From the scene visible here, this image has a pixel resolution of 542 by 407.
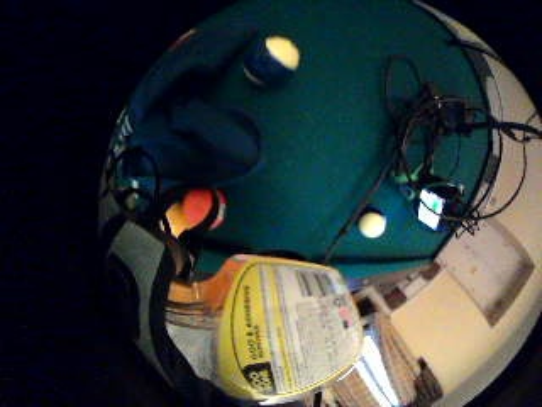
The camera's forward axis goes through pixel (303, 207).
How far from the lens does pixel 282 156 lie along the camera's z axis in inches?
6.29

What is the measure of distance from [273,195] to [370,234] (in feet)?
0.580

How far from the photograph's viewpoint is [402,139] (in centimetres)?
14.6

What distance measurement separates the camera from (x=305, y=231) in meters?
0.226

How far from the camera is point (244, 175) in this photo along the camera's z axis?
0.156m

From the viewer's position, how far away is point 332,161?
0.577 ft

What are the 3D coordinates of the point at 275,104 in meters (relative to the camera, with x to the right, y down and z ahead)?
(-0.034, -0.126, 0.125)

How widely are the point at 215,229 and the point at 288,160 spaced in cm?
16.4

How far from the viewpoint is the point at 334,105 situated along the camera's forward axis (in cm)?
13.8

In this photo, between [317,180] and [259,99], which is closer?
[259,99]

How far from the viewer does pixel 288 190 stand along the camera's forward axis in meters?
0.184

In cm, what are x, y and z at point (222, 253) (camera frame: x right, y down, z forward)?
(-14.1, 8.0, 19.4)

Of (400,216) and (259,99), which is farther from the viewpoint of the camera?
(400,216)

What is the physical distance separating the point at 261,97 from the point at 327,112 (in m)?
0.086

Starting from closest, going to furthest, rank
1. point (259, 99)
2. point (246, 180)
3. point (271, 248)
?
point (259, 99)
point (246, 180)
point (271, 248)

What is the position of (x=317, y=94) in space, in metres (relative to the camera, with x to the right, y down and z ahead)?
(0.019, -0.146, 0.127)

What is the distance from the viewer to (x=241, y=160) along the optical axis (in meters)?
0.143

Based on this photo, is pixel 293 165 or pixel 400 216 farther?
pixel 400 216

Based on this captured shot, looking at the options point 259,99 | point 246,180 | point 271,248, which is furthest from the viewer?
point 271,248

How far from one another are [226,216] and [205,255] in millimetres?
88

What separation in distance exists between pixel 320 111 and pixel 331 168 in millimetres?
82

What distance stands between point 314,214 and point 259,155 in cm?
12.3

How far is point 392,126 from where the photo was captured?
15.8cm
